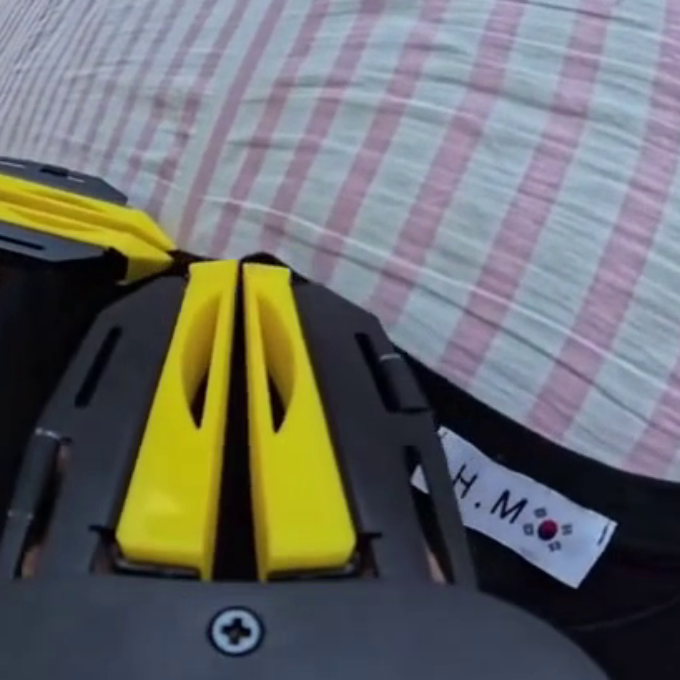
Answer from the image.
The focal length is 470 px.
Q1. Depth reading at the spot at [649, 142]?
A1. 13.4 centimetres.

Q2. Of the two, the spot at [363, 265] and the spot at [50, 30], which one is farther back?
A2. The spot at [50, 30].

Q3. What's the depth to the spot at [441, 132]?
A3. 17.0 centimetres.

